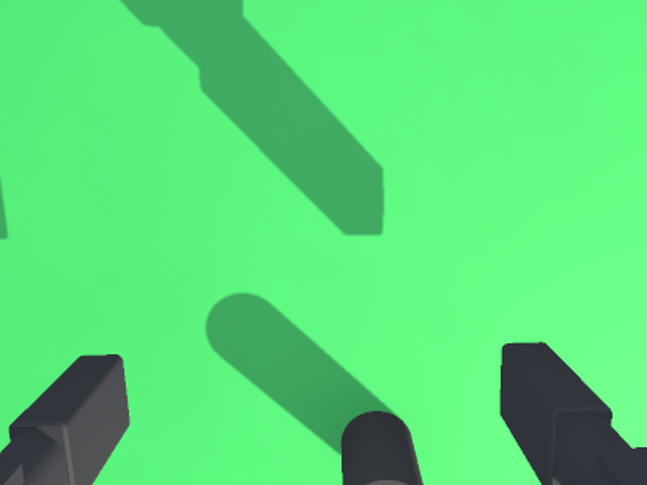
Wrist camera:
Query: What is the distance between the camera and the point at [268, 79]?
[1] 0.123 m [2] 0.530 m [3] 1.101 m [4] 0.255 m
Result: 1
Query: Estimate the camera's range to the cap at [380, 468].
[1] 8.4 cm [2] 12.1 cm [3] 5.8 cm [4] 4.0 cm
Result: 2
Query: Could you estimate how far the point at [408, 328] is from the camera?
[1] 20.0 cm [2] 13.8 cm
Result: 2
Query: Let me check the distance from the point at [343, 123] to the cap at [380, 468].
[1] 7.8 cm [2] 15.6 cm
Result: 1
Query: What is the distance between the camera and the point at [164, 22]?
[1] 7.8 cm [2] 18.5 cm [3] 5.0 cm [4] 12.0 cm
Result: 4
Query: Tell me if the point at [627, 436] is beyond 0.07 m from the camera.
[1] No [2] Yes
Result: 2
